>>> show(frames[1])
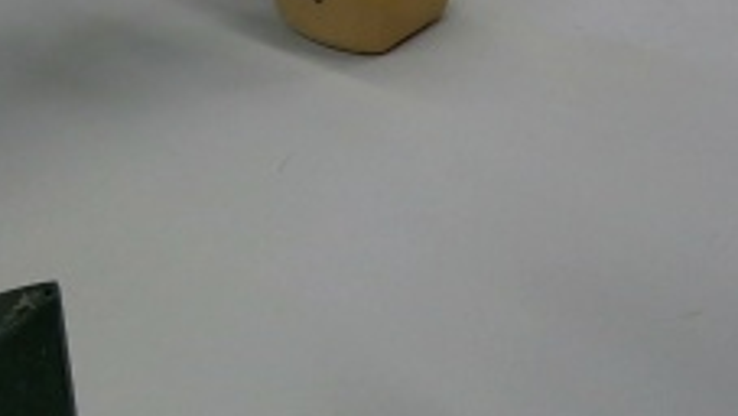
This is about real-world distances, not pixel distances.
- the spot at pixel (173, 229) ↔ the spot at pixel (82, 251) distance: 3.2 centimetres.
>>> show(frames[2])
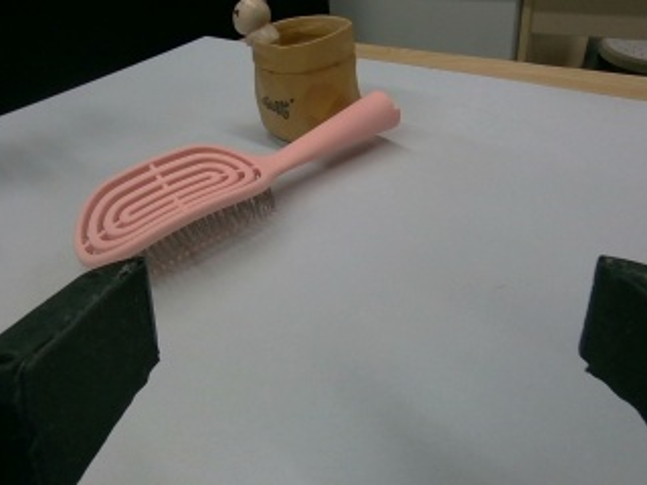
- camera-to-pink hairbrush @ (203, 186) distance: 25.3 centimetres.
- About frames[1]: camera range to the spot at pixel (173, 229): 24.6 centimetres.
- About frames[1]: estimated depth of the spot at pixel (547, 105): 27.3 centimetres.
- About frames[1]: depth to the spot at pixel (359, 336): 19.7 centimetres.
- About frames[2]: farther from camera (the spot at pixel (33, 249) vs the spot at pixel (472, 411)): The spot at pixel (33, 249).
